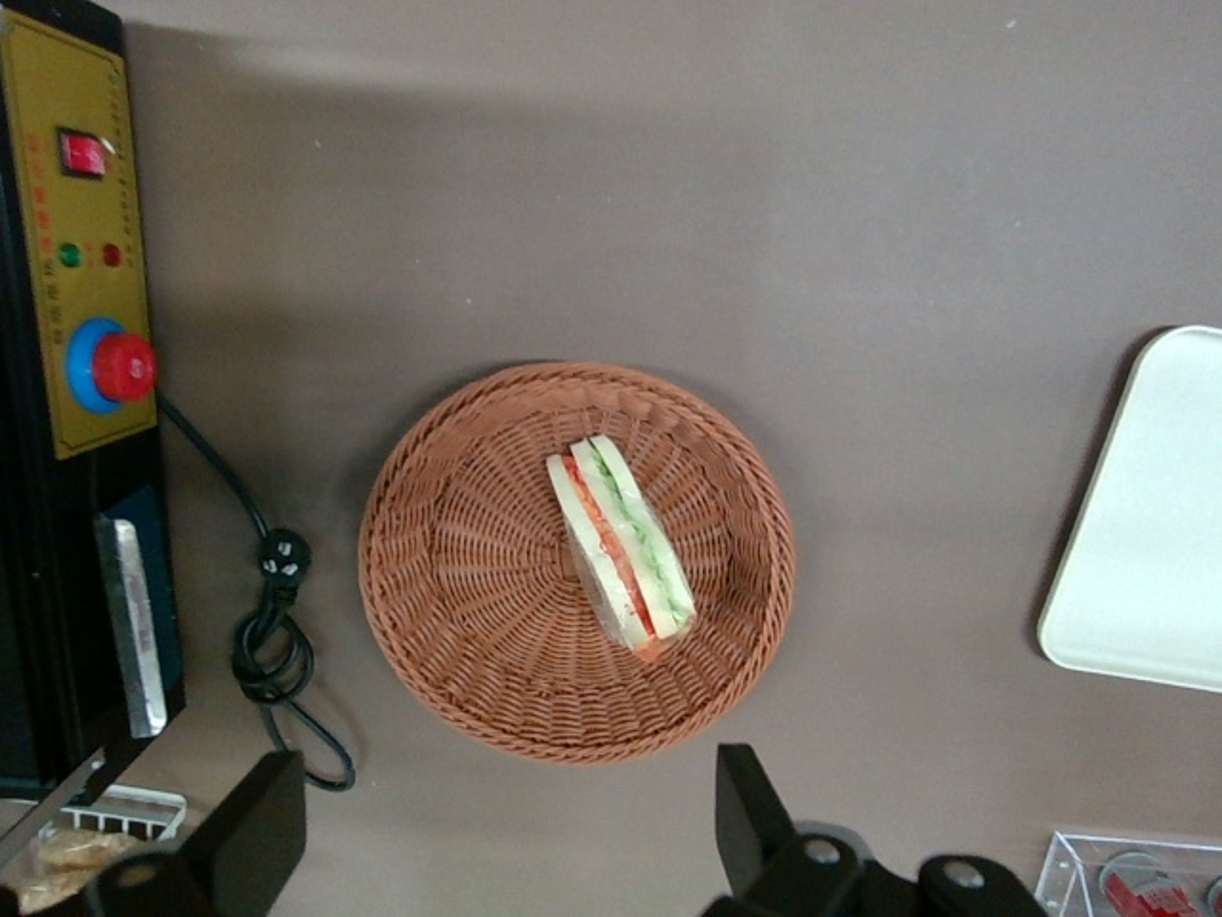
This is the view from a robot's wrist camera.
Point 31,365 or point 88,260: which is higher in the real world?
Point 31,365
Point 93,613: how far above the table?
10.2 cm
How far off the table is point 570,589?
1.6 cm
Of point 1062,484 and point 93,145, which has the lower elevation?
Point 1062,484
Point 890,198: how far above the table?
0.0 cm
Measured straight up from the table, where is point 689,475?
1.5 cm
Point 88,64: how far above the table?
4.1 cm
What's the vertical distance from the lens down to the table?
51.7 cm
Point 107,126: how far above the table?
3.0 cm
